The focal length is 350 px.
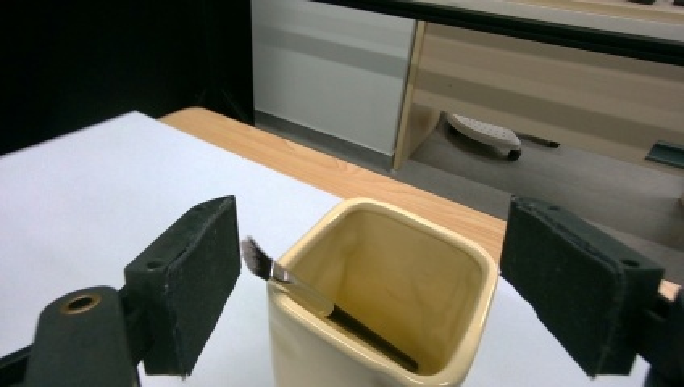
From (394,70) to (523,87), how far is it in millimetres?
458

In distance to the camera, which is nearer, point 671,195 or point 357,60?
point 357,60

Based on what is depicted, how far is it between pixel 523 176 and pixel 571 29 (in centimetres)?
95.6

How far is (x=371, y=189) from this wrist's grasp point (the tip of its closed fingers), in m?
0.30

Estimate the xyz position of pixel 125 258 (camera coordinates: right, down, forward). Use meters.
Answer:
(-0.173, 0.052, 0.280)

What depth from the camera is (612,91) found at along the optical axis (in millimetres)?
1039

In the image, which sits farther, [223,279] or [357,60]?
[357,60]

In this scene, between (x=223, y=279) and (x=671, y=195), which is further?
(x=671, y=195)

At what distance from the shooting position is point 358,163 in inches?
62.14

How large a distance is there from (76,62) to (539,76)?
1491 mm

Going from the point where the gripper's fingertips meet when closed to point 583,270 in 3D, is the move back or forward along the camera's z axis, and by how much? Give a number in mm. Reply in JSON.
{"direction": "back", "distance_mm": 42}

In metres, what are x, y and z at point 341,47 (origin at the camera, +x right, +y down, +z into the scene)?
(0.003, -0.591, 1.407)

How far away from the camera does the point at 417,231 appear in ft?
0.58

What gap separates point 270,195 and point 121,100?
4.022 feet

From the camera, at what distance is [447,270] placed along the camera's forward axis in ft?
0.58

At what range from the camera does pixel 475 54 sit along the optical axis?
1.19 meters

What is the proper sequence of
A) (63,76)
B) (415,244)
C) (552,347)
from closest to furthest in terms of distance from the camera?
(415,244) < (552,347) < (63,76)

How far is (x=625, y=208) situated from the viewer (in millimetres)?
1472

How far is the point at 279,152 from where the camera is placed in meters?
0.47

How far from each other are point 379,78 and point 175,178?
1153 millimetres

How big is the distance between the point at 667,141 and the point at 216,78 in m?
1.54

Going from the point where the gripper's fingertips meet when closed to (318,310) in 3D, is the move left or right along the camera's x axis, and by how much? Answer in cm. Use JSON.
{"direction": "left", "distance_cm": 1.8}

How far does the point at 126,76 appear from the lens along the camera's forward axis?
4.127ft

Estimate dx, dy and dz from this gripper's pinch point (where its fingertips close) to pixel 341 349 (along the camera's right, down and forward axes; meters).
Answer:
(-0.009, 0.044, 0.005)

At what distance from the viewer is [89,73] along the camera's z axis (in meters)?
1.16

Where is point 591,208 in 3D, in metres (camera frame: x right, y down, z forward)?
(1.051, 0.061, 1.455)

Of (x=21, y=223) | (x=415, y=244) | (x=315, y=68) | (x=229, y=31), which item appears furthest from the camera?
(x=315, y=68)
